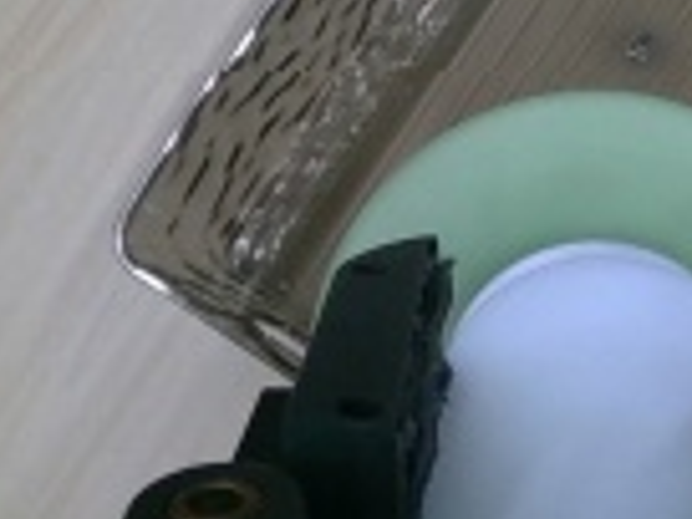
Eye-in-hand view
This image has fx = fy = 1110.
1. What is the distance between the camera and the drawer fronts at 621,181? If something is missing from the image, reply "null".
null
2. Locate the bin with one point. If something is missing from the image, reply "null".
256,145
